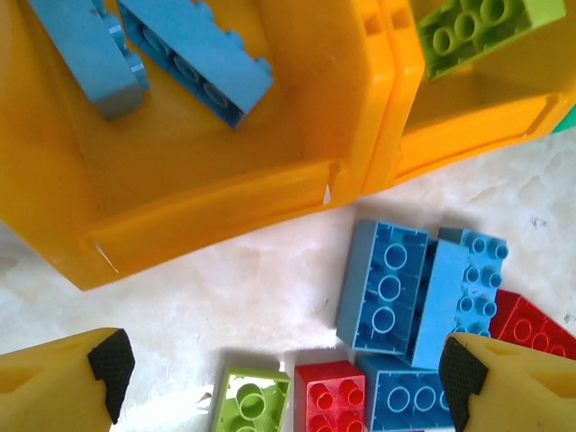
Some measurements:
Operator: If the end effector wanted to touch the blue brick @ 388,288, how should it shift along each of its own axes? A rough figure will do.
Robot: In the end effector's own frame, reaching the blue brick @ 388,288 takes a move of 0.05 meters right, 0.04 meters down and 0.08 meters forward.
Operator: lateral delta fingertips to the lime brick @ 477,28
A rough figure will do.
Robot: To line the gripper up with the lime brick @ 477,28, it needs to move 0.09 meters right.
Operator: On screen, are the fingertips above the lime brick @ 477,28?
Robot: No.
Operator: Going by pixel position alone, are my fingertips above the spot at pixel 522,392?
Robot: Yes.
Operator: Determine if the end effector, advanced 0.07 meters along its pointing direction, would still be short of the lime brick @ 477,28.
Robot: Yes
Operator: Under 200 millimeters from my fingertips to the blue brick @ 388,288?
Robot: Yes
